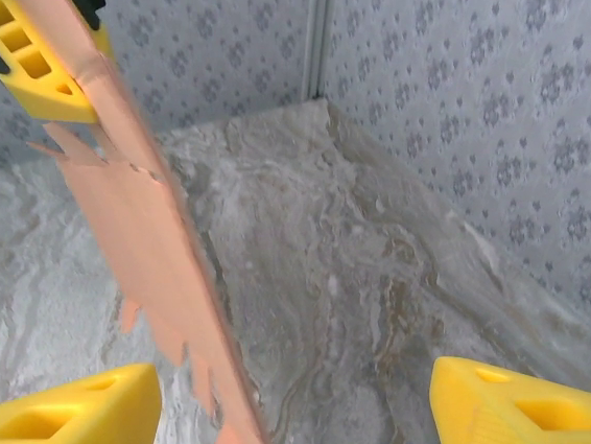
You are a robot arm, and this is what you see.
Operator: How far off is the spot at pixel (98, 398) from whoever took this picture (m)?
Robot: 0.073 metres.
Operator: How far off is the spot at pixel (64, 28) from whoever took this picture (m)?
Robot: 0.160 metres.
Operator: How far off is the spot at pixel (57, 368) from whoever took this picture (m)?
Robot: 0.427 metres.
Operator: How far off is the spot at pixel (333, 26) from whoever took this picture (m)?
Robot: 0.827 metres.
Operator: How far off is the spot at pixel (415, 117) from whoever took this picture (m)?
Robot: 0.698 metres.
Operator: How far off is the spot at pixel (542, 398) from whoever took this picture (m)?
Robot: 0.071 metres.
